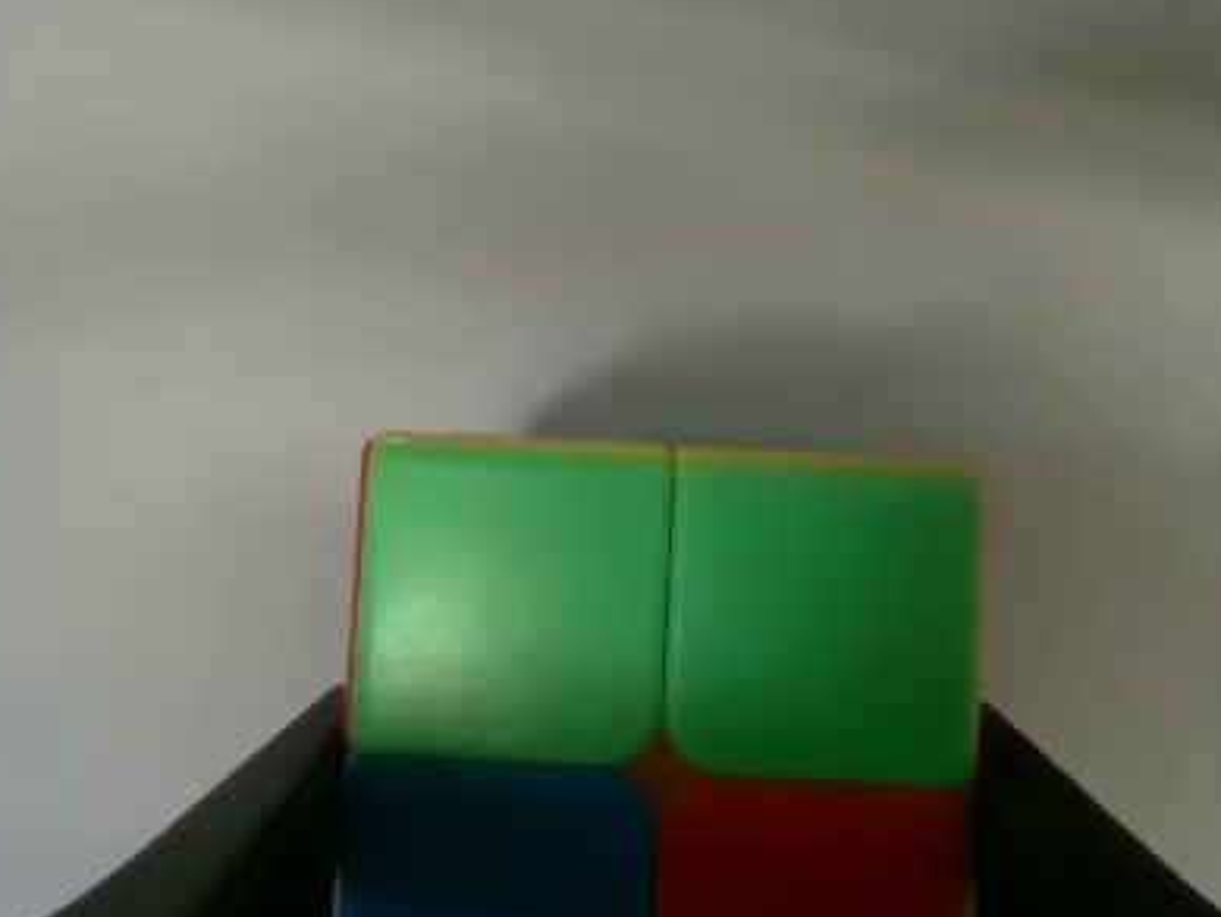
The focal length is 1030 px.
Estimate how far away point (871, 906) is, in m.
0.084
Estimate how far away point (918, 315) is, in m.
0.167
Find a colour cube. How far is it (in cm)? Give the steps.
Location: (666, 629)
Edges: (350, 692), (974, 719)
Size in the image = √((974 - 350)² + (719 - 692)²) = 625 px
Physical size ≈ 5.2 cm
Depth = focal length × physical size / size in the image = 1030 × 5.2 / 625 = 8.6 cm
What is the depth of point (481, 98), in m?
0.166
